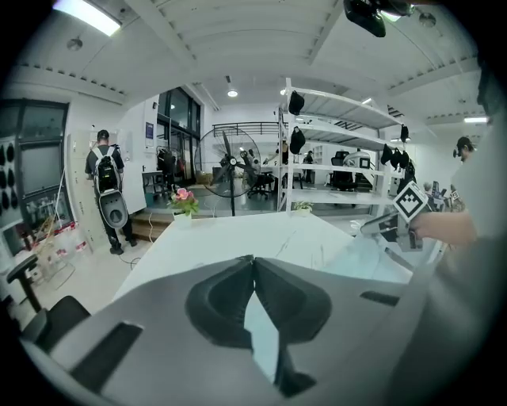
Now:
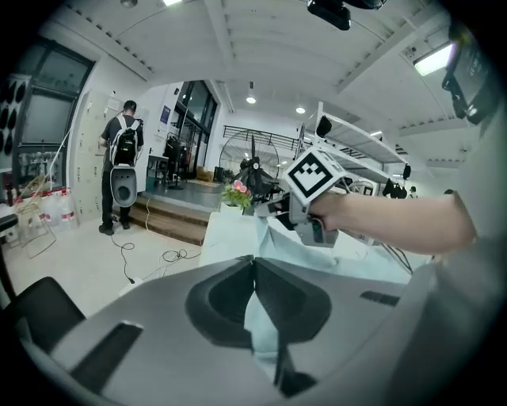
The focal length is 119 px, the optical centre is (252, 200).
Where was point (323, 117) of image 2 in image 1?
[293, 93]
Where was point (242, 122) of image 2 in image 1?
[230, 117]
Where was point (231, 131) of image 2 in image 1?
[221, 128]
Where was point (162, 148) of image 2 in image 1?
[154, 163]
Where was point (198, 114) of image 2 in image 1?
[183, 121]
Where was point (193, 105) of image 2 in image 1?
[176, 113]
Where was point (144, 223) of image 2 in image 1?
[148, 237]
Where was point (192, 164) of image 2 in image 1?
[189, 171]
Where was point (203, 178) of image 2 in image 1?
[203, 182]
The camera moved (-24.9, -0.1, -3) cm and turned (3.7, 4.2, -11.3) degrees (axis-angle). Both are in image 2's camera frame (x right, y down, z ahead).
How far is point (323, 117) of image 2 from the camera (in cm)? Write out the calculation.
Match in image 1: (293, 93)
Lens distortion: too large to triangulate
Estimated depth ≈ 106.8 cm
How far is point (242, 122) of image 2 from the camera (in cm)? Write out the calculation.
Match in image 1: (230, 117)
Lens distortion: too large to triangulate
Estimated depth ≈ 651.0 cm
